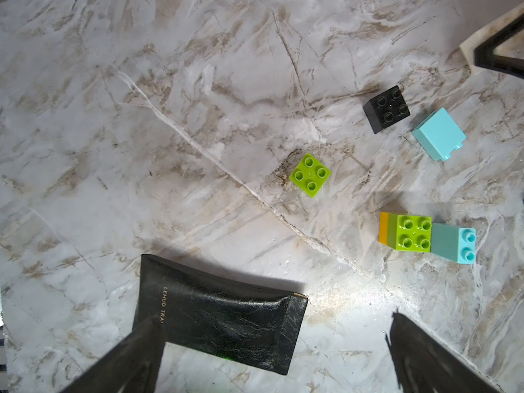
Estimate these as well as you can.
- Is the black leather pouch at pixel (221, 324) within a radius of 0.1 metres around the gripper fingertips? Answer yes or no.
- No.
- How far are the pincers' tips from the orange brick at pixel (383, 229)?
- 0.185 metres.
